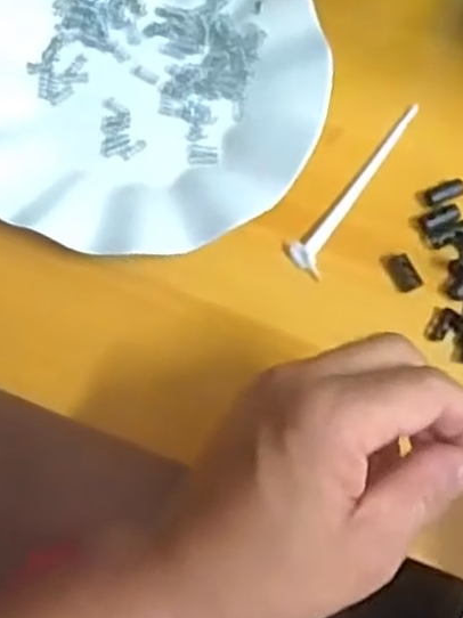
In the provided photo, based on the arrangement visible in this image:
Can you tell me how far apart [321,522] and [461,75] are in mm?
278

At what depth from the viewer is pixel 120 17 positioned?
0.43 metres

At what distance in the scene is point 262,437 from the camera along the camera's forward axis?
0.28 meters

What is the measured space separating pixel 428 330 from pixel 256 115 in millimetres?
134

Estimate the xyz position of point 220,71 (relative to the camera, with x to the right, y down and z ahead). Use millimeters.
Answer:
(-6, -121, 427)

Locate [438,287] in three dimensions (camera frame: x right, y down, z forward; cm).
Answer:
(9.9, -1.0, 41.2)

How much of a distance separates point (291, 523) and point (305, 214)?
186 millimetres

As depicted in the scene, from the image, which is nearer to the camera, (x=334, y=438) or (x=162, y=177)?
(x=334, y=438)

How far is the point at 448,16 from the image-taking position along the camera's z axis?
459 millimetres

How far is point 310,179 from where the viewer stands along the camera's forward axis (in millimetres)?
422

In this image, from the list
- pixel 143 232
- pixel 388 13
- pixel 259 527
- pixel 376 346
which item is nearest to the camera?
pixel 259 527

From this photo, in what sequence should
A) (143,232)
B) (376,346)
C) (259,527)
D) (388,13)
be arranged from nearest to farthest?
(259,527), (376,346), (143,232), (388,13)

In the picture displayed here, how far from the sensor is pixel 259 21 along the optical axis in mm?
429

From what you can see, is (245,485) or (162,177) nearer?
(245,485)

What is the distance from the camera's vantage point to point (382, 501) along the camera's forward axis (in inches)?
11.36

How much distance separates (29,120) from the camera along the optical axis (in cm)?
41.8

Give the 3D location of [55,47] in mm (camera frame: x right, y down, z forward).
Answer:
(-91, -135, 427)

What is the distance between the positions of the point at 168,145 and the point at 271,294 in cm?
9.2

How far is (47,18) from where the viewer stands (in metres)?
0.43

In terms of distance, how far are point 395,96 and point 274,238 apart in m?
0.10

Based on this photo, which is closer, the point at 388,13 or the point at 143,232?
the point at 143,232

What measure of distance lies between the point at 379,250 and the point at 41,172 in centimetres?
16.9

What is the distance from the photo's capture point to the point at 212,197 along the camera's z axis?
406 millimetres
